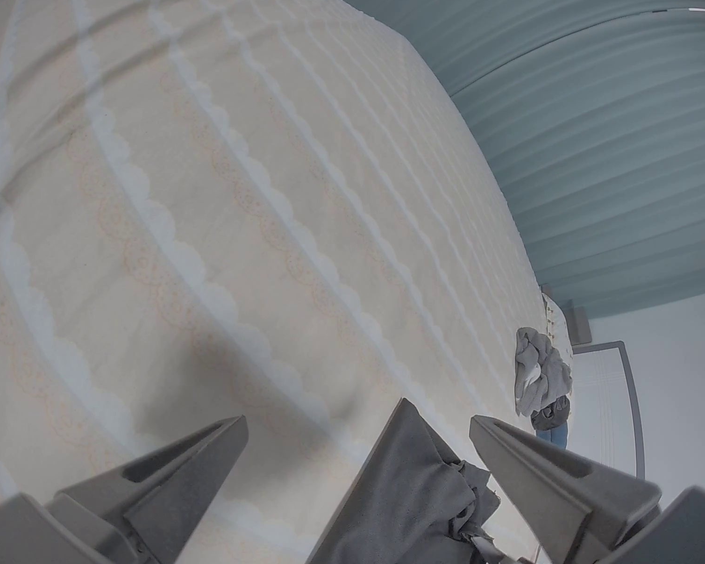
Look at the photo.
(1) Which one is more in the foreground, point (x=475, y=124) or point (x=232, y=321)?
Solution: Point (x=232, y=321).
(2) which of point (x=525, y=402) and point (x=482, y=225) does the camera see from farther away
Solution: Point (x=482, y=225).
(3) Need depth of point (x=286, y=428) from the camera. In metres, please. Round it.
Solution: Roughly 0.13m.
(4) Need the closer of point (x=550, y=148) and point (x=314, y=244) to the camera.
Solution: Point (x=314, y=244).
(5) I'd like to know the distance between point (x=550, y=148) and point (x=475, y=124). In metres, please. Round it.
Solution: Roughly 0.44m.
